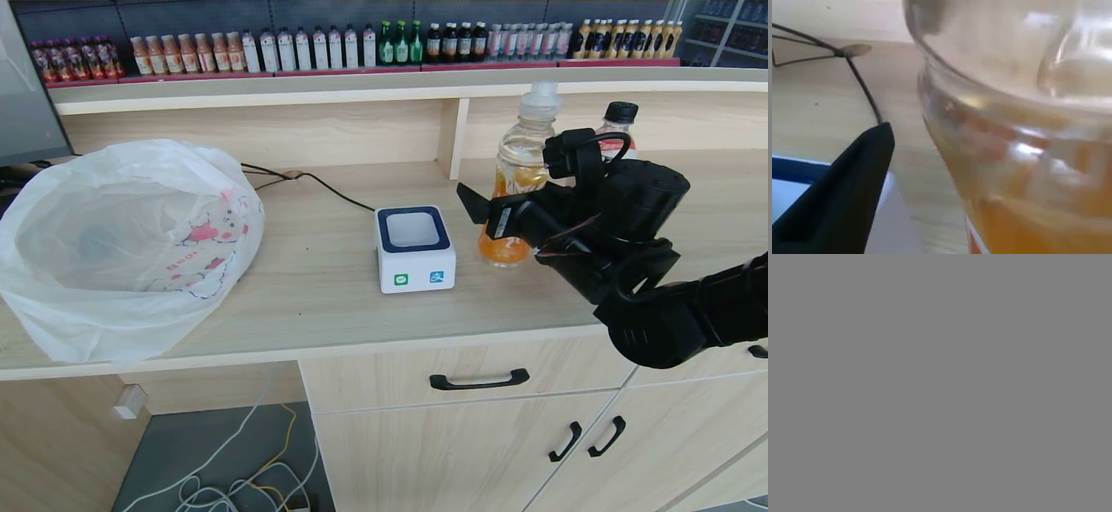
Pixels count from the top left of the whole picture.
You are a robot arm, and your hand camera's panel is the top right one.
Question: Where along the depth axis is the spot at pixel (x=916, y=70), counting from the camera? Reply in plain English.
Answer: That's 0.439 meters.

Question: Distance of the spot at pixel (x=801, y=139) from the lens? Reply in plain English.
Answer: 0.354 meters, roughly.

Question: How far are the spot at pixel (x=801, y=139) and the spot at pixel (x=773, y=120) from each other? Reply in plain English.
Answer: That's roughly 0.057 meters.

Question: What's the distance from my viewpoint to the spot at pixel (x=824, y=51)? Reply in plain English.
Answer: About 0.537 meters from the camera.

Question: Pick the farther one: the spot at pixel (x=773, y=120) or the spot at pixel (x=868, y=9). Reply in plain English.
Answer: The spot at pixel (x=868, y=9) sits farther back.

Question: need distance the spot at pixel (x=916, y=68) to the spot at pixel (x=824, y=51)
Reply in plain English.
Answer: Roughly 0.162 meters in a straight line.

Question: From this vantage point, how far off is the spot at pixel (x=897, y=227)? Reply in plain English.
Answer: 0.182 meters from the camera.

